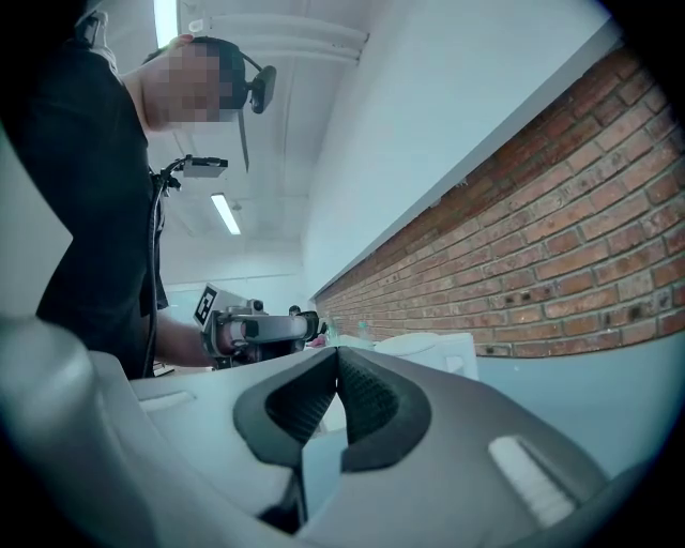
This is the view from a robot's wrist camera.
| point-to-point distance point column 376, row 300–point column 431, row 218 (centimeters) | 72 |
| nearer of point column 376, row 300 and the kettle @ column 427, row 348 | kettle @ column 427, row 348 |
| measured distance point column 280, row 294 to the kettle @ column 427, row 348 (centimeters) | 364 |
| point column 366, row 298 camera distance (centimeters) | 133 |
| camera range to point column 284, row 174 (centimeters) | 209 |
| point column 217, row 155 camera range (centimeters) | 121 |
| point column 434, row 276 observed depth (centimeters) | 70 |
